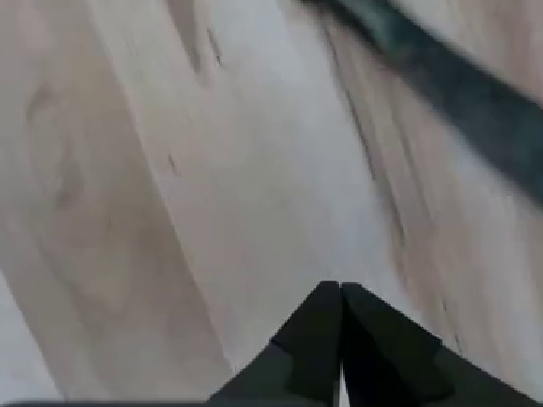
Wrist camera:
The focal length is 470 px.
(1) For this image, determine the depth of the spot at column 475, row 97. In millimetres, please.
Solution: about 123 millimetres
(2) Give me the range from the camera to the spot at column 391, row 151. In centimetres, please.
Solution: about 12.4 centimetres
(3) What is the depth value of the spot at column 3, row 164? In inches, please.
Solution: about 4.8 inches
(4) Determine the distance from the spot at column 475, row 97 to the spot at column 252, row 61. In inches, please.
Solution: about 2.3 inches
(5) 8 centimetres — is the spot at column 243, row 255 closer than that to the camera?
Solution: no
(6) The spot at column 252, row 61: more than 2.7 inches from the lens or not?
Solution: yes
